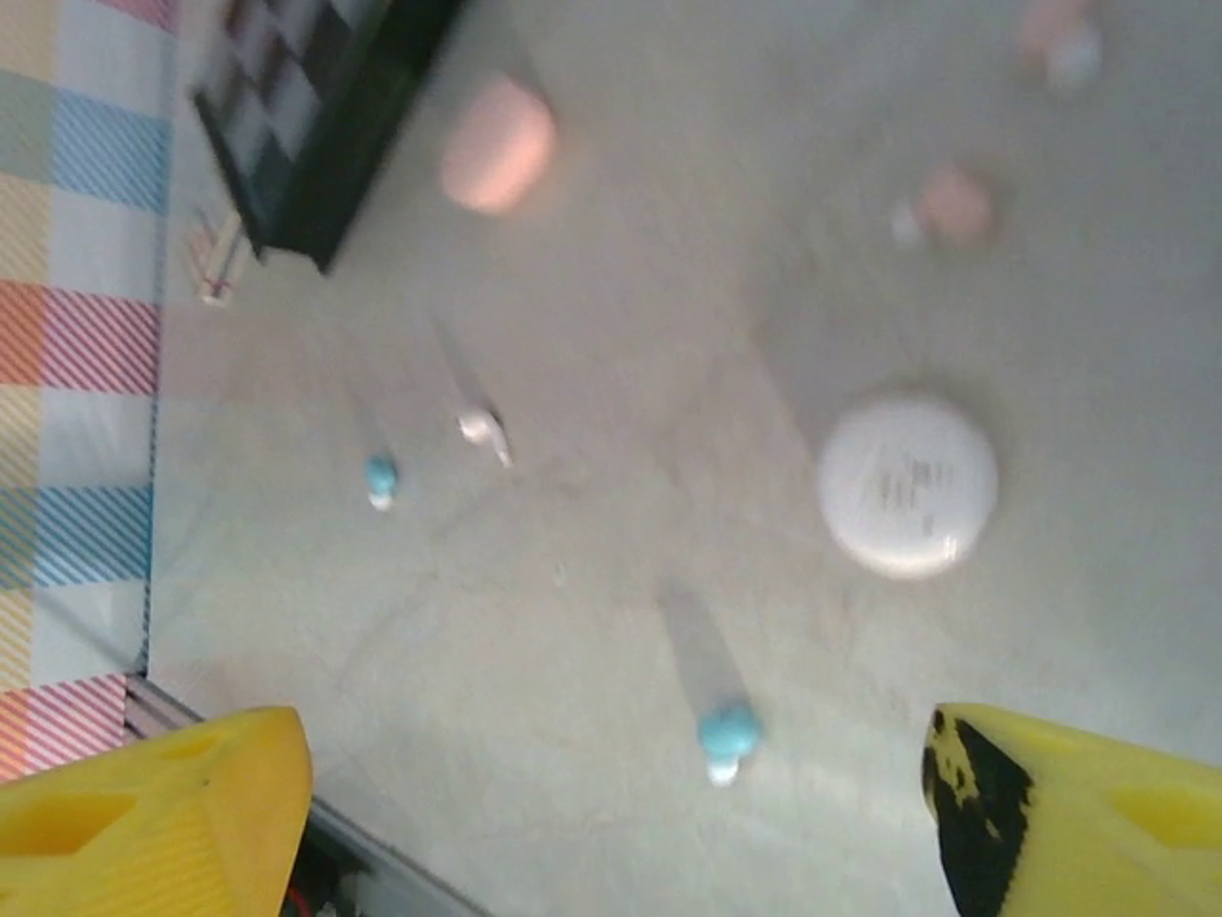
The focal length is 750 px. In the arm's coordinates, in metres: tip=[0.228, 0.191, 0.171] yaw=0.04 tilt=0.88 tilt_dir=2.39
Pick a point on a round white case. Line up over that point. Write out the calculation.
Round white case: pixel (907, 484)
Spot straight below the gripper: (976, 633)
Offset right in the image ≈ -0.010 m
Offset up in the image ≈ 0.041 m
Image right, in the arm's axes = (cos(yaw), sin(yaw)) = (cos(0.04), sin(0.04)) = (0.999, 0.040)
Image up, in the arm's axes = (-sin(yaw), cos(yaw)) = (-0.040, 0.999)
Move = offset right · image right + offset up · image up = -0.010 · (0.999, 0.040) + 0.041 · (-0.040, 0.999) = (-0.012, 0.041) m
Goal = tip + move = (0.228, 0.191) + (-0.012, 0.041) = (0.216, 0.232) m
Distance to move = √((-0.012)² + 0.041²) = 0.043 m
Lined up already (within 0.02 m)? 0.043 ≥ 0.02, so no
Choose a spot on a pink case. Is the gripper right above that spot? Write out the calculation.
Pink case: pixel (497, 144)
Spot straight below the gripper: (976, 633)
Offset right in the image ≈ -0.167 m
Offset up in the image ≈ 0.198 m
Image right, in the arm's axes = (cos(yaw), sin(yaw)) = (cos(0.04), sin(0.04)) = (0.999, 0.040)
Image up, in the arm's axes = (-sin(yaw), cos(yaw)) = (-0.040, 0.999)
Move = offset right · image right + offset up · image up = -0.167 · (0.999, 0.040) + 0.198 · (-0.040, 0.999) = (-0.175, 0.191) m
Goal = tip + move = (0.228, 0.191) + (-0.175, 0.191) = (0.053, 0.382) m
Distance to move = √((-0.175)² + 0.191²) = 0.259 m
Lined up (within 0.02 m)? 0.259 ≥ 0.02, so no
